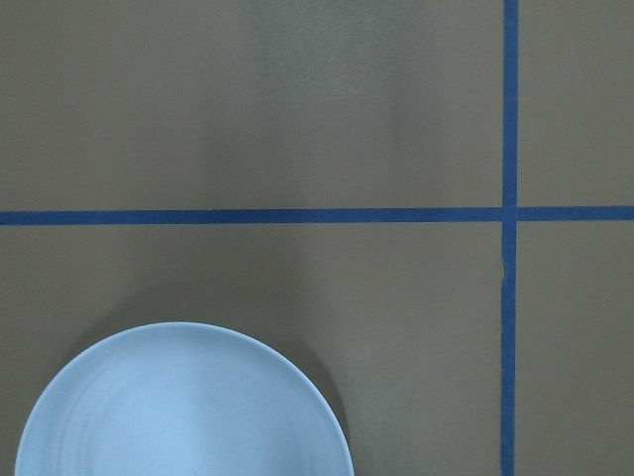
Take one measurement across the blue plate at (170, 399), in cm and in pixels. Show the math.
Real size ≈ 19.3 cm
Edge pixels: (39, 399), (323, 399)
Apparent size = 323 − 39 = 284 px
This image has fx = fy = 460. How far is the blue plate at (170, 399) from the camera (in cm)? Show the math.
Depth = focal length × real size / apparent size = 460 × 19.3 / 284 = 31.3 cm
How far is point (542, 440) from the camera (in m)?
0.325
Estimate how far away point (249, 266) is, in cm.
32.8
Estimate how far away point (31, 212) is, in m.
0.330
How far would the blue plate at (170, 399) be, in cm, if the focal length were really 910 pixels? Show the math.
Depth = focal length × real size / apparent size = 910 × 19.3 / 284 = 61.8 cm
